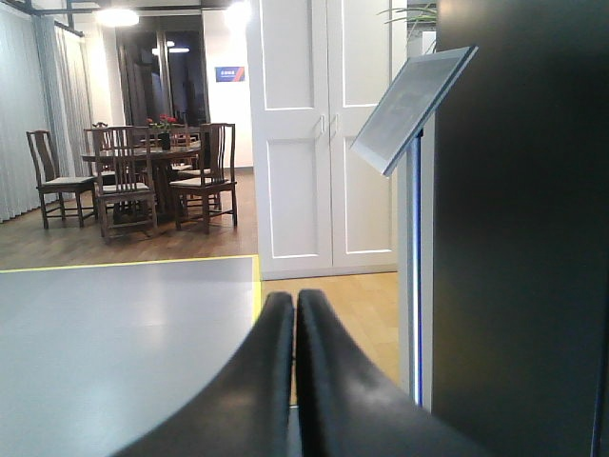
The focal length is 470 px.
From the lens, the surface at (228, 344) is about 198.7 centimetres away.
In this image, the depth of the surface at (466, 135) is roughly 91.6 centimetres.
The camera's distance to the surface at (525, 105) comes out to 72.5 centimetres.
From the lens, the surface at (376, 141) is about 77.6 centimetres away.
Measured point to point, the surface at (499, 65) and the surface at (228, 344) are 157.0 centimetres apart.
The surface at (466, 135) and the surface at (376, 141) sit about 24.7 centimetres from each other.
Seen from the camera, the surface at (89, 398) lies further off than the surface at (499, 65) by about 92.2 centimetres.
